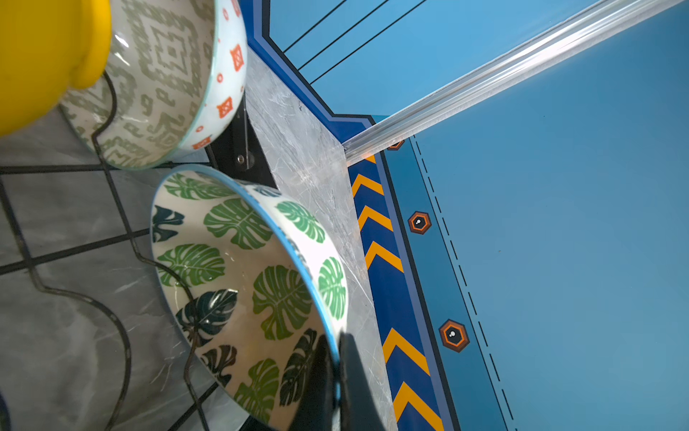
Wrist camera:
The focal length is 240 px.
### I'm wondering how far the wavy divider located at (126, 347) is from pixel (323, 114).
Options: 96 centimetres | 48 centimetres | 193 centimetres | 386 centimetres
48 centimetres

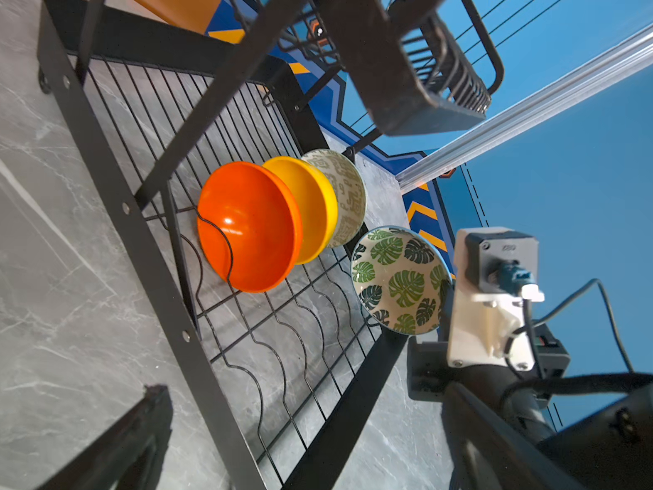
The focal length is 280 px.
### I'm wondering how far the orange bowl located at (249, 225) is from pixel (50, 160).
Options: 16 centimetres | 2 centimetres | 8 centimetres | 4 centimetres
16 centimetres

